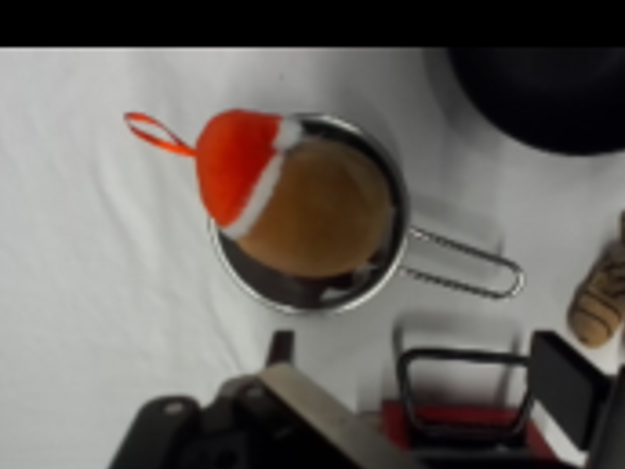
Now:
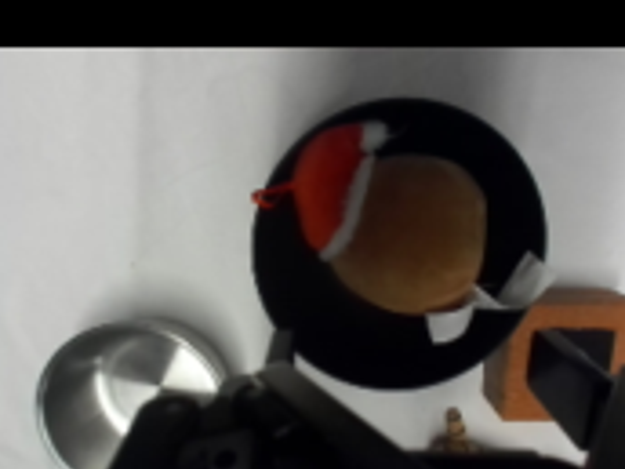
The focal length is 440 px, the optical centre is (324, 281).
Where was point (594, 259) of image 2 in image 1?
out of view
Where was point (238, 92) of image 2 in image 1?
out of view
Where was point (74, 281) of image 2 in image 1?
[222, 102]
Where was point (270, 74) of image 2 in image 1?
out of view
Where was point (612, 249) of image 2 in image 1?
out of view
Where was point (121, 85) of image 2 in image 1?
out of view
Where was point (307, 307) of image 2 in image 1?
[481, 89]
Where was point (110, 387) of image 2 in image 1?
hidden
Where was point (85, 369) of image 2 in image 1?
hidden
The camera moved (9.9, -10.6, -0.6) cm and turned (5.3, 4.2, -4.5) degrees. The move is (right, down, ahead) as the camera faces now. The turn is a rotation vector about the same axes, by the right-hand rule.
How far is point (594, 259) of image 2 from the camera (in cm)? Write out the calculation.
In image 1: out of view, so can't triangulate
Depth by eye ≈ 32.3 cm
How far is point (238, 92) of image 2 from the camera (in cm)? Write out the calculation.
In image 1: out of view, so can't triangulate
Depth by eye ≈ 30.1 cm
